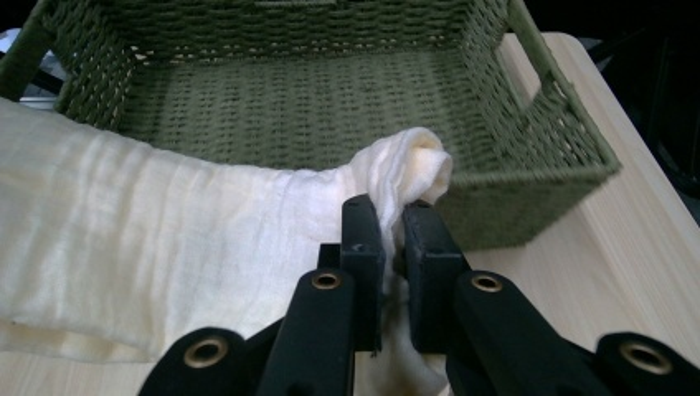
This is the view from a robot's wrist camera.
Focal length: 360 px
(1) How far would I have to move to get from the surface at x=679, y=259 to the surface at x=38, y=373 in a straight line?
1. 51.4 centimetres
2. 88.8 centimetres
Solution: 1.
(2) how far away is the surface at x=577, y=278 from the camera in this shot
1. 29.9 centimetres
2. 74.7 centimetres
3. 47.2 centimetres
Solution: 1.
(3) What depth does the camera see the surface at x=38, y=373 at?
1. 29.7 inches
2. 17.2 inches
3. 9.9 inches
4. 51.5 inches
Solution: 3.
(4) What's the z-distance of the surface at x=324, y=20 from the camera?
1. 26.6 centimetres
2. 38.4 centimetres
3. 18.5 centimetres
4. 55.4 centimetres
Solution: 2.
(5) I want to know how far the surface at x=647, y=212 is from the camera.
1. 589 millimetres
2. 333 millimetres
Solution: 2.
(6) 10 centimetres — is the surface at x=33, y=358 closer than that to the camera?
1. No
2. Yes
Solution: 1.
